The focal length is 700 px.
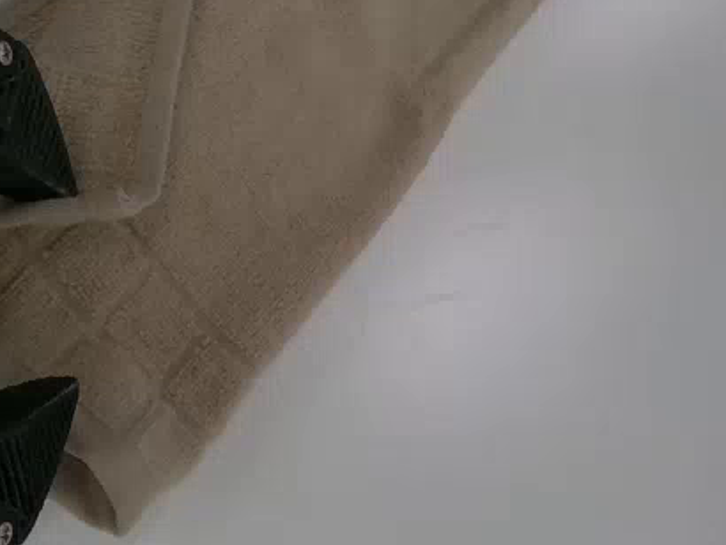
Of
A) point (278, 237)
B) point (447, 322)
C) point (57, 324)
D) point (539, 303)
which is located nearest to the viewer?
point (57, 324)

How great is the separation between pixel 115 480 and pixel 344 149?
160 millimetres

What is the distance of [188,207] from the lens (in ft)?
0.83

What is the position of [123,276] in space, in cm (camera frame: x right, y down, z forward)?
(-8.2, 0.2, 23.5)

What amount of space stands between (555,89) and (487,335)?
160 mm

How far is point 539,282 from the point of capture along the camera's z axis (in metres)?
0.40

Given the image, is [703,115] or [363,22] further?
[703,115]

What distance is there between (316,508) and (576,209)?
245mm

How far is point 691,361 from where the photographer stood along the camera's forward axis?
50.5 centimetres

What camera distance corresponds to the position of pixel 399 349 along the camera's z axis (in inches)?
12.70

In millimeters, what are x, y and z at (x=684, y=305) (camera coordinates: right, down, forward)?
(226, 24, 505)

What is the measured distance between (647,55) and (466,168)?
0.721 ft

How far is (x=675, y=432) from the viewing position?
0.48 m

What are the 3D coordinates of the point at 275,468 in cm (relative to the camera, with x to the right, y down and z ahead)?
(-3.5, 7.8, 27.3)

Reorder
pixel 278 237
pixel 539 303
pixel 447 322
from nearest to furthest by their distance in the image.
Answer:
pixel 278 237 → pixel 447 322 → pixel 539 303

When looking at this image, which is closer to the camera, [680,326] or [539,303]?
[539,303]

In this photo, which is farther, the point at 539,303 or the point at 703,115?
the point at 703,115

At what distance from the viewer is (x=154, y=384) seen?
23.8cm

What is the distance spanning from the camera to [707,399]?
20.31 inches

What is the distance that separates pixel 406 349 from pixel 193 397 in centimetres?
11.3

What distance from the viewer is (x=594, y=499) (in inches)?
16.40

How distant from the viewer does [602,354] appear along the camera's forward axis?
43.4 centimetres

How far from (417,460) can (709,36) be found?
1.437 ft
